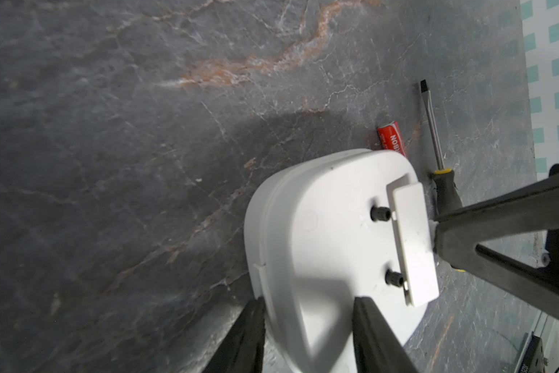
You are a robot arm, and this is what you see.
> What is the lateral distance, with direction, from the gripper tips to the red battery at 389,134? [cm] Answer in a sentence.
The lateral move that lines the hand up with the red battery at 389,134 is 5.9 cm to the right.
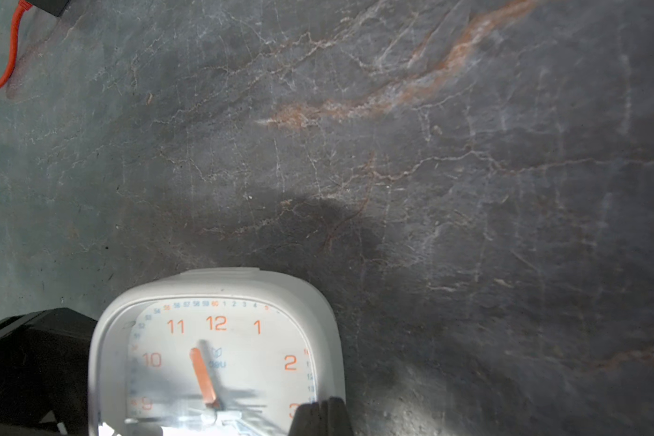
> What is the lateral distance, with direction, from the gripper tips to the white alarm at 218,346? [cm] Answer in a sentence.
The lateral move that lines the hand up with the white alarm at 218,346 is 4.0 cm to the left.
